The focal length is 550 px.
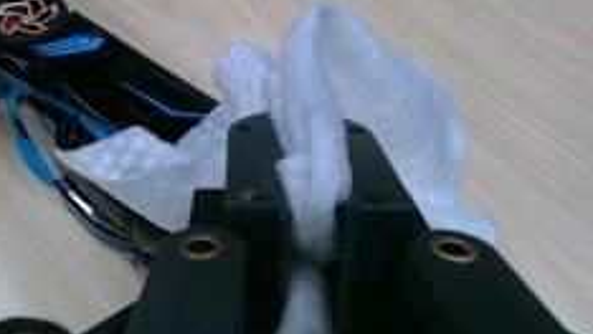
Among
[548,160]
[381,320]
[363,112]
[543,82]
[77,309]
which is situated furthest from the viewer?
[543,82]

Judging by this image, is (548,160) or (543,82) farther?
(543,82)

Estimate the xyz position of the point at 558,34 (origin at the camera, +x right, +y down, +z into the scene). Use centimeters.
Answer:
(11.9, -6.1, 26.0)

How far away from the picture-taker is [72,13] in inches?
5.68

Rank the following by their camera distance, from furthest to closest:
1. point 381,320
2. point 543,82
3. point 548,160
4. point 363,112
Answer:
point 543,82
point 548,160
point 363,112
point 381,320

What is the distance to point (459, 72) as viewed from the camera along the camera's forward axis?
0.779 ft

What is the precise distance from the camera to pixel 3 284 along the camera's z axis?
16.1cm

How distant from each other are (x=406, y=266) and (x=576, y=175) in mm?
167

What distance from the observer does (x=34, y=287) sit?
0.533 ft

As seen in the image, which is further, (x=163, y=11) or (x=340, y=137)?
(x=163, y=11)

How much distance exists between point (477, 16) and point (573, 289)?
0.429 feet

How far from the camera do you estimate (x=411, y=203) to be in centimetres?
8.0

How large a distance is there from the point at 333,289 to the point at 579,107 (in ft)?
0.616

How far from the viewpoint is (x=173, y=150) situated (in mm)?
122

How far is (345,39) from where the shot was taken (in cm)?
11.7

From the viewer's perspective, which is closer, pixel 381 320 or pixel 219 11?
pixel 381 320

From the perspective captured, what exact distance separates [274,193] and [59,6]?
10.0 centimetres

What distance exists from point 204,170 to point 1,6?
0.282 feet

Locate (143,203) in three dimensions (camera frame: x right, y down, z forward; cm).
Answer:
(-3.3, 0.8, 11.6)

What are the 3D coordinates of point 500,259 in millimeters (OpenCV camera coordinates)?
(25, 11, 71)

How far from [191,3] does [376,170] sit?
0.180 m

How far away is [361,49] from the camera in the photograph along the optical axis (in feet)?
0.393

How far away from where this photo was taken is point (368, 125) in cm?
12.9
